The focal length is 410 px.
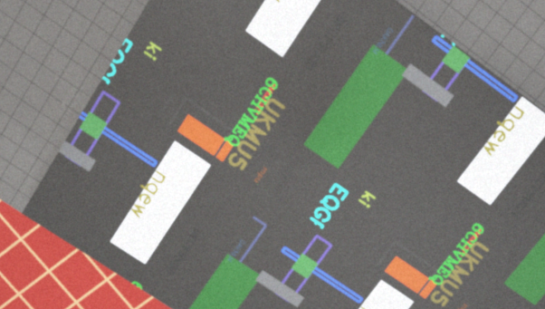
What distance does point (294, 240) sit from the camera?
0.166 metres

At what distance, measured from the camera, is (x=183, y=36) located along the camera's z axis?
0.160m

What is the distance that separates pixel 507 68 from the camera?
0.537 ft

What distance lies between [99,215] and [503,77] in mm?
174

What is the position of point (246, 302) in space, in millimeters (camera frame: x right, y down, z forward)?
(-11, 62, 171)

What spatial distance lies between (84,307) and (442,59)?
0.613ft

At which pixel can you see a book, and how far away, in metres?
(341,184), 0.162 metres

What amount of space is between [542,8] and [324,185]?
0.112m

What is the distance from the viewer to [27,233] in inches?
7.46

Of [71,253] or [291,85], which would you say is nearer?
[291,85]

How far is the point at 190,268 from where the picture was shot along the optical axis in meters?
0.171

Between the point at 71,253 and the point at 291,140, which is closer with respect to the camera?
the point at 291,140

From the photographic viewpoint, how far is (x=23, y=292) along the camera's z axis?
7.60 inches

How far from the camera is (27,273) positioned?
0.629 ft

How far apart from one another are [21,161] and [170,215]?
0.071 m

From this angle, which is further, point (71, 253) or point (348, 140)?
point (71, 253)

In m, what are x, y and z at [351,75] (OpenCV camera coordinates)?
(0.030, -0.030, 0.157)

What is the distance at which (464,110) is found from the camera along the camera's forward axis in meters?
0.155
